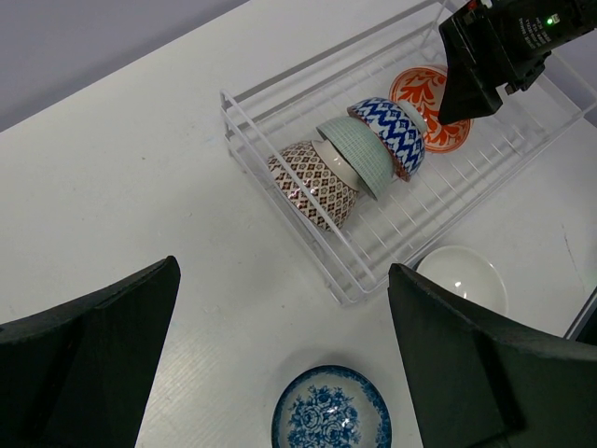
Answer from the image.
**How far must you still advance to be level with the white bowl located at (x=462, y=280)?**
~15.9 centimetres

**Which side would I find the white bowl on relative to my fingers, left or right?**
right

